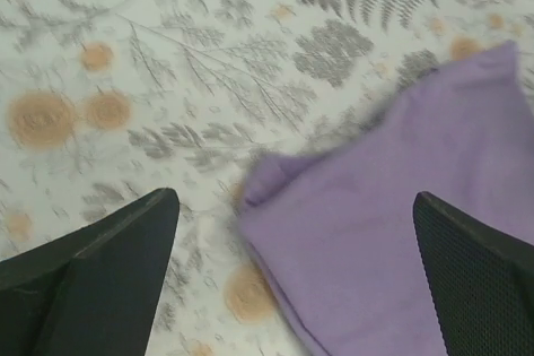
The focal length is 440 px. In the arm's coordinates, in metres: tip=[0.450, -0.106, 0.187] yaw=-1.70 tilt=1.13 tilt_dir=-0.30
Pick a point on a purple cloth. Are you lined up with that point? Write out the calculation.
Purple cloth: at (325, 220)
Going straight down, the gripper lands at: (207, 224)
Error right in the image ≈ 0.074 m
Error up in the image ≈ 0.003 m
Image right, in the arm's axes = (cos(yaw), sin(yaw)) = (cos(-1.70), sin(-1.70)) = (-0.129, -0.992)
Image up, in the arm's axes = (-sin(yaw), cos(yaw)) = (0.992, -0.129)
Move = error right × image right + error up × image up = 0.074 × (-0.129, -0.992) + 0.003 × (0.992, -0.129) = (-0.007, -0.074) m
New position = tip + move = (0.450, -0.106) + (-0.007, -0.074) = (0.443, -0.180) m
Length of the move = √((-0.007)² + (-0.074)²) = 0.074 m
Lined up (within 0.02 m)? 0.074 ≥ 0.02, so no
